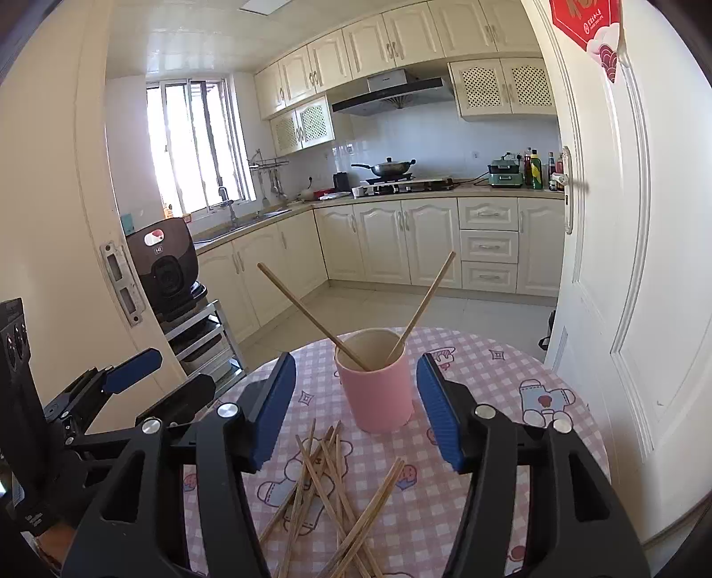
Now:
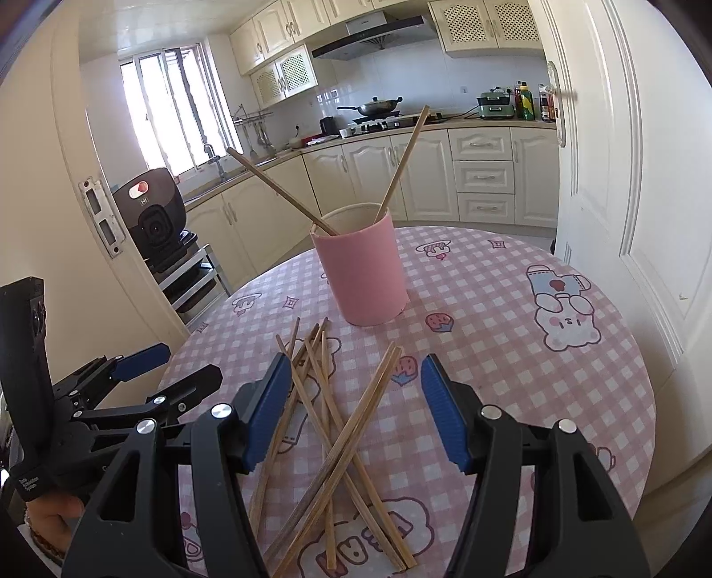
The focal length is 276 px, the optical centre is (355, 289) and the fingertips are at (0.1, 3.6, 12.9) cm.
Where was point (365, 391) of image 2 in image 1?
[373, 496]
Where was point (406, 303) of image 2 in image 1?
[411, 414]
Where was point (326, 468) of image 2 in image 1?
[342, 551]
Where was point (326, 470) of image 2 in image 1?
[342, 552]
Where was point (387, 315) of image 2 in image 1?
[394, 426]
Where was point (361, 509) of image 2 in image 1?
out of view
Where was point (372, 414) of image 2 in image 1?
[378, 513]
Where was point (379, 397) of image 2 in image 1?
[385, 501]
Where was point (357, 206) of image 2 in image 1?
[375, 330]
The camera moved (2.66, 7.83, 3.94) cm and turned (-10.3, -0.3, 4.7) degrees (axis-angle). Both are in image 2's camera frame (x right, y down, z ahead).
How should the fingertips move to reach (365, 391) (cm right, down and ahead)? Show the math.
Same point in image 1: (373, 496)
Lens distortion: too large to triangulate
Depth ≈ 20.3 cm
Right of the camera ≈ 0.8 cm
Down from the camera ≈ 8.0 cm
Offset = (right, down, depth) - fingertips = (0.8, 8.0, 20.3) - (0.1, 3.6, 12.9) = (0.7, 4.4, 7.4) cm
Is that point where the fingertips would close? no
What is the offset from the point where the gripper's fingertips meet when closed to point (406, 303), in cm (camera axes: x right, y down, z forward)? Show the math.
Same point in image 1: (411, 414)
Lens distortion: too large to triangulate
Depth ≈ 30.4 cm
Right of the camera = (x - centre x) * depth / focal length = (406 - 355) * 30.4 / 276 = 5.6 cm
Down from the camera = (y - centre y) * depth / focal length = (303 - 289) * 30.4 / 276 = 1.5 cm
Offset = (right, down, depth) - fingertips = (5.6, 1.5, 30.4) - (0.1, 3.6, 12.9) = (5.5, -2.1, 17.5) cm
Is that point where the fingertips would close? no
